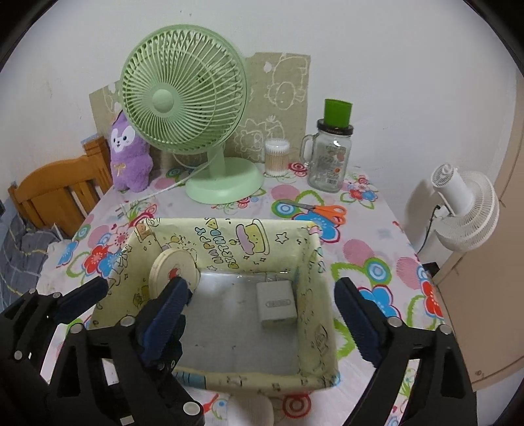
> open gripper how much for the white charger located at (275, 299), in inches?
Approximately 1.5 in.
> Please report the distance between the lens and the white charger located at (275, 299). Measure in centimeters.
20.4 cm, roughly.
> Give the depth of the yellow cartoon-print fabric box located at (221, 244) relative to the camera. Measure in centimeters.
Around 21.8 cm.
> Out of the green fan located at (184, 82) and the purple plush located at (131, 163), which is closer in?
The green fan is closest.
